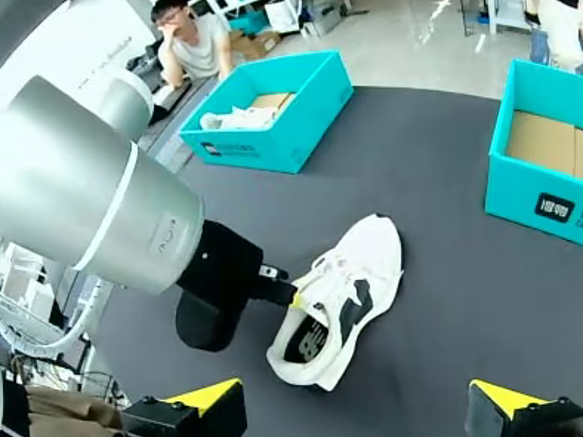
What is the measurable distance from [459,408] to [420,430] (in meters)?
0.062

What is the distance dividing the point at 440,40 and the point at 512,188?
2.528 metres

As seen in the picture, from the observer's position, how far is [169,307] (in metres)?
0.675

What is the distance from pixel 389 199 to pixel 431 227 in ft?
0.321

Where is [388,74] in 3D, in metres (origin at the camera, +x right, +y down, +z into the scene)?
(0.671, -1.126, 2.127)

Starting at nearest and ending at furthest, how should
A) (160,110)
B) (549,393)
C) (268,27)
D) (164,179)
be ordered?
(164,179) → (549,393) → (160,110) → (268,27)

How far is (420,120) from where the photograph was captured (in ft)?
2.034

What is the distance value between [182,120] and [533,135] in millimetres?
1395

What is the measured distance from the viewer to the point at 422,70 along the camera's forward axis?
79.15 inches

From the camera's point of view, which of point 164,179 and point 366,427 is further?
point 366,427

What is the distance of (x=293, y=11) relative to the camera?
3.002 meters

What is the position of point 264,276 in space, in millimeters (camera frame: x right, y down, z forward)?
(-27, 55, 300)

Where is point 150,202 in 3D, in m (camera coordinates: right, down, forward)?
(-0.094, -0.014, 0.192)

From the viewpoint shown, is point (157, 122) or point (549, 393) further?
point (157, 122)

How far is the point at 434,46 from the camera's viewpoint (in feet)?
7.020

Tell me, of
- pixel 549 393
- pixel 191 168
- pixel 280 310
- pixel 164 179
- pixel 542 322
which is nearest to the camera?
pixel 164 179

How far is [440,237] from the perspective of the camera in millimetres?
459

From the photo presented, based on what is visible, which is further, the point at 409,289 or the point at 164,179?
the point at 409,289

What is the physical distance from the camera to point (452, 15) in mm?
2376

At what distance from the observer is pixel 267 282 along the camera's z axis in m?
0.299

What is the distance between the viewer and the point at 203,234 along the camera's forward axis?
0.825ft

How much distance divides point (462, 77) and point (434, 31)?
87.7 centimetres

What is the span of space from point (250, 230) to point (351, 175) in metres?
0.239
